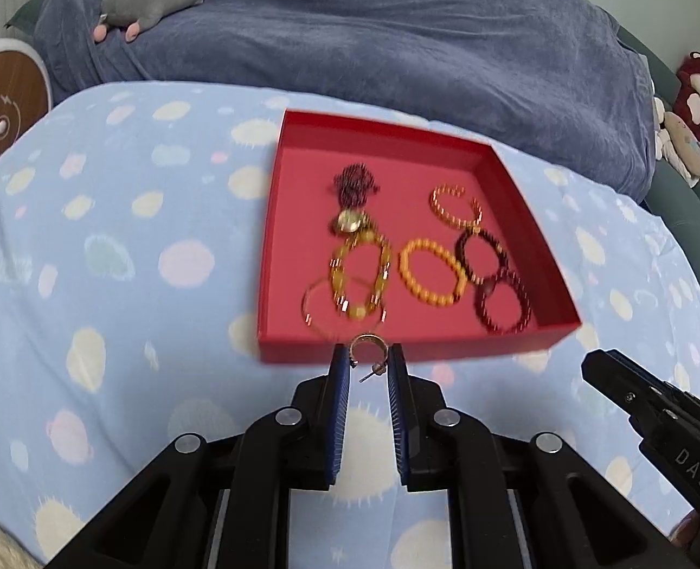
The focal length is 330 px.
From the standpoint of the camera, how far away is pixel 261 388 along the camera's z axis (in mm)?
204

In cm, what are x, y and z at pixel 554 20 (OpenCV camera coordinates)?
(81.4, -105.8, 83.2)

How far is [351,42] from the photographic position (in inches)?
28.22

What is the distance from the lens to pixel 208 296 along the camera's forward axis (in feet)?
0.754

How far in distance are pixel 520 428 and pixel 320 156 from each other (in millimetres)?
321

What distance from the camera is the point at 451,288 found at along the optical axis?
0.277 meters

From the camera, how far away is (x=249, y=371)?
0.208 meters

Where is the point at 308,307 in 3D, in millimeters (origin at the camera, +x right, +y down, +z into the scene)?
(-30, 17, 241)

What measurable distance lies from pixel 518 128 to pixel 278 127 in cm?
76.1

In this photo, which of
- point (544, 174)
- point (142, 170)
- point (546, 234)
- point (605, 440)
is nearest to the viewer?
point (605, 440)

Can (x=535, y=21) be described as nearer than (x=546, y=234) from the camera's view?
No

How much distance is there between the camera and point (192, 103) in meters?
0.366

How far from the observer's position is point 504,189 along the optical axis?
32.5 centimetres

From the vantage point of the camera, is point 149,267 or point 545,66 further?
point 545,66

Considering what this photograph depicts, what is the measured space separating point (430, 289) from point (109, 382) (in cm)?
25.8

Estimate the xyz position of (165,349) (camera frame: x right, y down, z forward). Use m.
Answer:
(-0.127, 0.046, 0.201)

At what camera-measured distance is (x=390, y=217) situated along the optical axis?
1.017ft

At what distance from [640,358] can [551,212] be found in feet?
0.748

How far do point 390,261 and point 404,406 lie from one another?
202mm

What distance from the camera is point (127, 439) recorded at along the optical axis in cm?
16.2

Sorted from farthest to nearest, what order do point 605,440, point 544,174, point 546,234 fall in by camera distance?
point 544,174, point 546,234, point 605,440

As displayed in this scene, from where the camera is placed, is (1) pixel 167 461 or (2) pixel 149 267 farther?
(2) pixel 149 267

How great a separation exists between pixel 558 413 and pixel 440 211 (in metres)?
0.222
